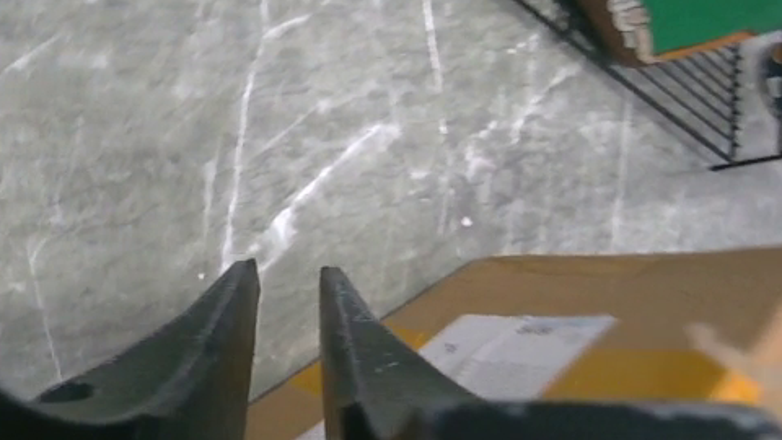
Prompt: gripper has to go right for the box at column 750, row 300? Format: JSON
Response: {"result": true}

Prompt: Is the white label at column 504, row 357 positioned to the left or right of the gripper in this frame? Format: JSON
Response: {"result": "right"}

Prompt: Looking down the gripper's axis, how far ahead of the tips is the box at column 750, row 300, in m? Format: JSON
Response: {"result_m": 0.017}

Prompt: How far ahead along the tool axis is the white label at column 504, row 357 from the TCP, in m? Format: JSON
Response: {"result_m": 0.021}

